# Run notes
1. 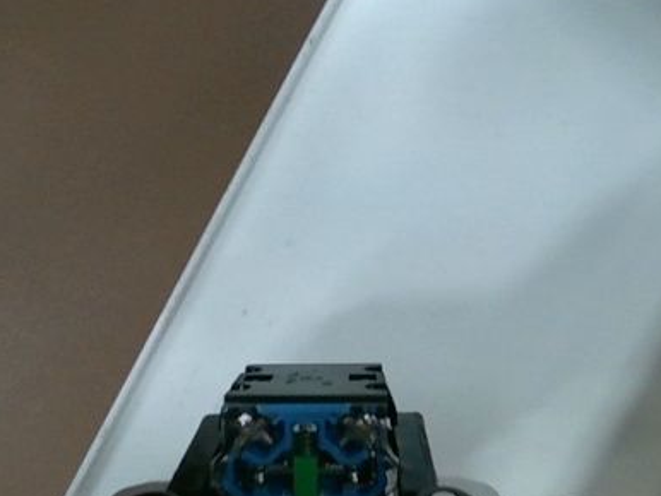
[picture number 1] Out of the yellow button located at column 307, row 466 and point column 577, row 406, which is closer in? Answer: the yellow button located at column 307, row 466
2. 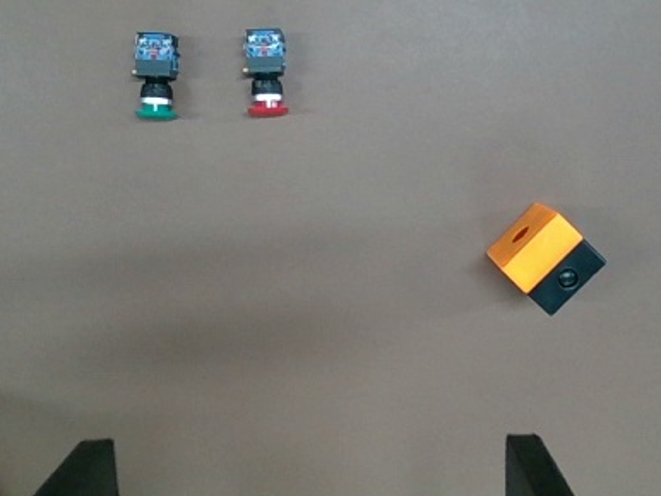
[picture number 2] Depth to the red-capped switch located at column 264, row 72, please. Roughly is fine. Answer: 61 centimetres
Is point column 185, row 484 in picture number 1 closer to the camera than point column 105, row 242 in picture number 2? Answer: yes
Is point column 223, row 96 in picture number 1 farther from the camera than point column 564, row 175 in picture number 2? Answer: no
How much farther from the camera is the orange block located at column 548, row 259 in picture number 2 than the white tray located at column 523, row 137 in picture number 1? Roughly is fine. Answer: 30 centimetres
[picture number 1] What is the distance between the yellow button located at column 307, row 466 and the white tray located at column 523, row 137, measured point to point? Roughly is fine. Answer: 21 centimetres
